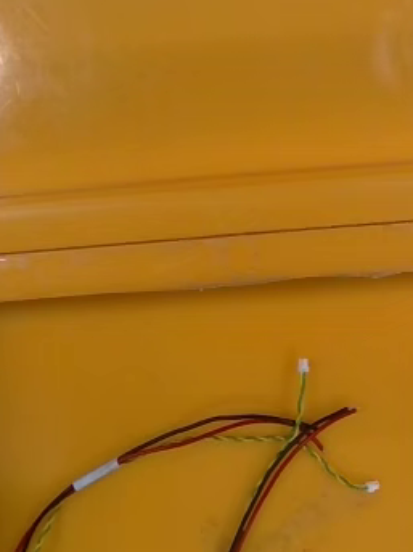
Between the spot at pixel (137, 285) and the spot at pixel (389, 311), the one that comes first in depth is the spot at pixel (137, 285).
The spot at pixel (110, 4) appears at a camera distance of two hundred sixty millimetres.
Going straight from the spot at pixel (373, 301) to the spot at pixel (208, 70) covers one hundred sixteen millimetres.
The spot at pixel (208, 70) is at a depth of two hundred sixty-one millimetres.
